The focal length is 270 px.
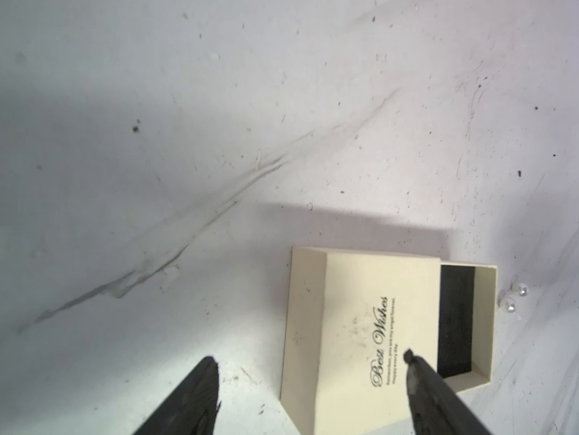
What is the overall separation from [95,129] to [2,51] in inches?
1.35

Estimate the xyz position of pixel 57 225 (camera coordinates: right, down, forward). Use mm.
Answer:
(-87, 3, 113)

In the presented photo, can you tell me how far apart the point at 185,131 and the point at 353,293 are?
104 millimetres

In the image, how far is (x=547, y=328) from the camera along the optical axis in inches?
10.76

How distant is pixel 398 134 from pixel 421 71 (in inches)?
2.12

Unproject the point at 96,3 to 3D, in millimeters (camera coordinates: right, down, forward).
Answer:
(-77, -81, 118)

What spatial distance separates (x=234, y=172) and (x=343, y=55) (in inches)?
3.85

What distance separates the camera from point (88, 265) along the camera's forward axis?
11.6cm

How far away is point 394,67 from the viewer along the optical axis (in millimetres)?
183

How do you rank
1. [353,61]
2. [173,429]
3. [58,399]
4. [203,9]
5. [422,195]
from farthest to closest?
[422,195]
[353,61]
[203,9]
[58,399]
[173,429]

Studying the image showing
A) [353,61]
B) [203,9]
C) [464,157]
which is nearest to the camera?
[203,9]

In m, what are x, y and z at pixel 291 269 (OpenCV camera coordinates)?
(0.002, 0.027, 0.149)

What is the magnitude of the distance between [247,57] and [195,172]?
62mm

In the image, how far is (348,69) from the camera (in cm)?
16.7

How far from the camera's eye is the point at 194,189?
0.132 metres

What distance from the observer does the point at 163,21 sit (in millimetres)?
127

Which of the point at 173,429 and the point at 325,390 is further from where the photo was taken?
the point at 325,390

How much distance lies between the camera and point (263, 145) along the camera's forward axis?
14.4 centimetres

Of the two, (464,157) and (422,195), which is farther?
(464,157)

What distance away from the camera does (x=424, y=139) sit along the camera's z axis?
19.3 centimetres

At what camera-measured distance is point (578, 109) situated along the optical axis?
0.317m

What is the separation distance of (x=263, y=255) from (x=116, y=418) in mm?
86
